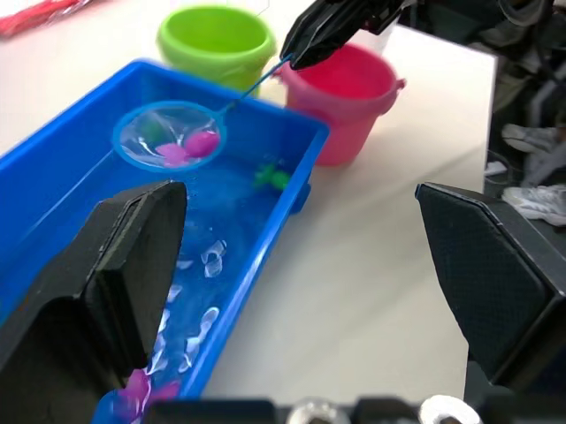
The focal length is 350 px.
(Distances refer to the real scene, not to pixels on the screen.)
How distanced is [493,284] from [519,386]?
19mm

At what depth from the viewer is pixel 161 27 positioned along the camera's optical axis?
34.1 centimetres

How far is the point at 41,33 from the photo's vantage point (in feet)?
1.636

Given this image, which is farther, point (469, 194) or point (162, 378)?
point (162, 378)

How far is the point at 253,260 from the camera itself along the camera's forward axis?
21.8cm

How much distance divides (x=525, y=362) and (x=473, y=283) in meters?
0.017

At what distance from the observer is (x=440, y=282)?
0.087m

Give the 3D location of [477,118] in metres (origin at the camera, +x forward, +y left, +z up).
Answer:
(0.494, -0.281, 0.127)

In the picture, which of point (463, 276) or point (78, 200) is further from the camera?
point (78, 200)

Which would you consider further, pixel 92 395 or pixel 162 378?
pixel 162 378

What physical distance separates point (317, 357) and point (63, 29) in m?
0.571

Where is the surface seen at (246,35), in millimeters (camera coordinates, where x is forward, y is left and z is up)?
(391, 39, 193)

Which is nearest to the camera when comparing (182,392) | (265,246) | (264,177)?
(182,392)

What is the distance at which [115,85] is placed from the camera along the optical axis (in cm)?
29.6

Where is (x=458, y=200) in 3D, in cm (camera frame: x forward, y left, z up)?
(7.8, -4.0, 0.1)

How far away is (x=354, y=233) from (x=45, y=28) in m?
0.530

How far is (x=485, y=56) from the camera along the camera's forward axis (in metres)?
0.628

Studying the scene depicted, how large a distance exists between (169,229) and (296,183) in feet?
0.607

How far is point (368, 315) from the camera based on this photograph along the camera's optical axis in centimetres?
28.6

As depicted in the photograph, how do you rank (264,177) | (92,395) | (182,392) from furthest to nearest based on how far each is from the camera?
1. (264,177)
2. (182,392)
3. (92,395)

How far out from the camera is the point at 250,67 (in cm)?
32.8

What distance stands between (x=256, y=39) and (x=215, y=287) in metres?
0.280

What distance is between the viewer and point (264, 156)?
322 millimetres
